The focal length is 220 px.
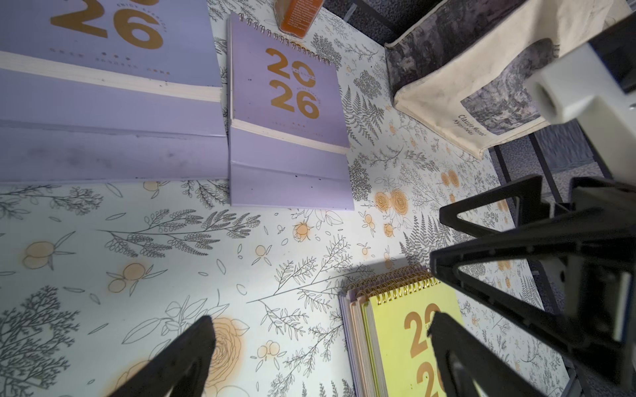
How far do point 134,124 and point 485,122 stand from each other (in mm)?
564

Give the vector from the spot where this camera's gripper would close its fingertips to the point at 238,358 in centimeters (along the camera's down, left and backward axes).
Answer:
(6.7, 6.4, -7.8)

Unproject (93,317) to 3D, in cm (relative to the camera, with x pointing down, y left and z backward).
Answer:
(7.0, 14.1, -13.8)

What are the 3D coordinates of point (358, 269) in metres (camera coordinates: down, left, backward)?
(0.081, -0.045, -0.267)

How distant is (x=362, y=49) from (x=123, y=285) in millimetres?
471

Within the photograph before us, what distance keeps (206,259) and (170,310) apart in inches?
1.51

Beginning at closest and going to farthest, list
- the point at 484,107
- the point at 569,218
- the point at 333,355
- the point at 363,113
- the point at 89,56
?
the point at 569,218 < the point at 89,56 < the point at 333,355 < the point at 363,113 < the point at 484,107

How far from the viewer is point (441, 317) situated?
8.5 centimetres

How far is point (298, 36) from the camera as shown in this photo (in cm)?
32.5

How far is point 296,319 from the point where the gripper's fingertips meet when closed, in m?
0.128

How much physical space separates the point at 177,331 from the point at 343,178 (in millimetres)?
218

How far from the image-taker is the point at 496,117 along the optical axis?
438mm

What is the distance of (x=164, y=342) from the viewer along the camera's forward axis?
15.2cm

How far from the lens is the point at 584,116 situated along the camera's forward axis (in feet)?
0.402

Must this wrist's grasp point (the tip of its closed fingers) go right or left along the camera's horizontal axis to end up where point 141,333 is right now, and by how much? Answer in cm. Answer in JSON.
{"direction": "left", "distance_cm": 11.9}

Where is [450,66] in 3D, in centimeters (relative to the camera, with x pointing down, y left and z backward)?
(-20.2, -21.3, -36.9)

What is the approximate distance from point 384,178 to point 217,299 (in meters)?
0.269

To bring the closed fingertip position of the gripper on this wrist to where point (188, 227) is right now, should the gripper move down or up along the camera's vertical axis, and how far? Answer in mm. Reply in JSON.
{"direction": "up", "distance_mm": 28}

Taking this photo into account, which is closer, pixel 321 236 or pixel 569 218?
pixel 569 218

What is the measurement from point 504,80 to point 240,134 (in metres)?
0.446

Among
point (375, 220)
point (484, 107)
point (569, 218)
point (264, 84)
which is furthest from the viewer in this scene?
point (484, 107)

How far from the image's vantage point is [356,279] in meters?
0.261

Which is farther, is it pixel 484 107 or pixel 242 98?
pixel 484 107

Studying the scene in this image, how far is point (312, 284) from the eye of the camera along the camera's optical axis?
0.228 m

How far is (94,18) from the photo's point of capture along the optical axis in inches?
6.79

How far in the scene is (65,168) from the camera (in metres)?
0.148

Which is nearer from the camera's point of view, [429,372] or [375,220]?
[429,372]
